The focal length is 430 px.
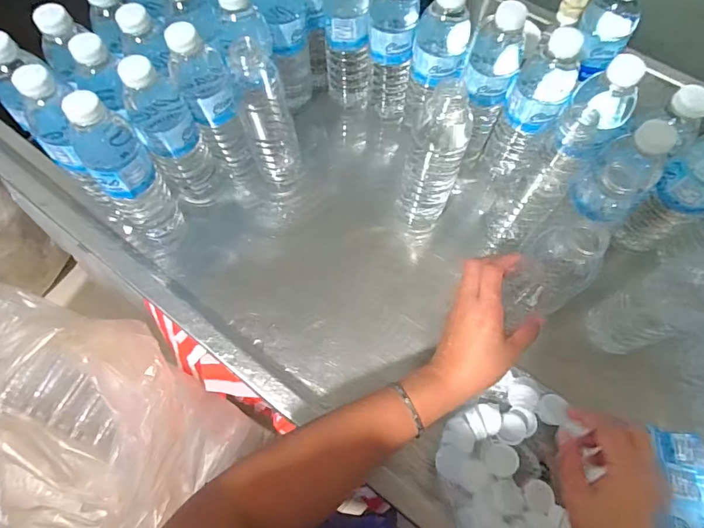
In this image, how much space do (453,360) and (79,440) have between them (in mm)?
978

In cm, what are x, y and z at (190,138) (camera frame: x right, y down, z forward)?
(-18.5, -14.3, 49.3)

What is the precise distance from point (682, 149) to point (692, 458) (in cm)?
32.3

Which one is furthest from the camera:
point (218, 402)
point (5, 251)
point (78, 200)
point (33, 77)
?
point (5, 251)

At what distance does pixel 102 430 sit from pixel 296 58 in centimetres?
95.1

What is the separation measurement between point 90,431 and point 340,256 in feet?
2.735

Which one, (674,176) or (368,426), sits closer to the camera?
(368,426)

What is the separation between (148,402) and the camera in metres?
0.771

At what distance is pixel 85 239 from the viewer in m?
0.614

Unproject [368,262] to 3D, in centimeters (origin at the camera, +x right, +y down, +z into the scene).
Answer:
(2.2, -0.2, 56.7)

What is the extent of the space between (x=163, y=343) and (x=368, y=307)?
0.627 m

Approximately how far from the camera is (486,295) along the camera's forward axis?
0.396 m

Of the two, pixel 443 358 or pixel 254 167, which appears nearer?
pixel 443 358

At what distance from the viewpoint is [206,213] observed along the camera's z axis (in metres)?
0.597

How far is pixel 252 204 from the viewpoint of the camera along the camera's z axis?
609 millimetres

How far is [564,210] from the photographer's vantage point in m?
0.522

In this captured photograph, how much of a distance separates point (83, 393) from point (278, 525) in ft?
3.173

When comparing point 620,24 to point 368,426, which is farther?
point 620,24

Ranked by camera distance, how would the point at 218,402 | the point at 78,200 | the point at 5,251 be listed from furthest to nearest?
the point at 5,251 > the point at 218,402 > the point at 78,200

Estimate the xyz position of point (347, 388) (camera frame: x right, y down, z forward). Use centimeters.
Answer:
(-0.6, 14.1, 49.1)

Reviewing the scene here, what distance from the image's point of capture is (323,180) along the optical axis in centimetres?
59.8

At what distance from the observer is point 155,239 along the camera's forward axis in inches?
22.35

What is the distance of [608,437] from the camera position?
34.7cm
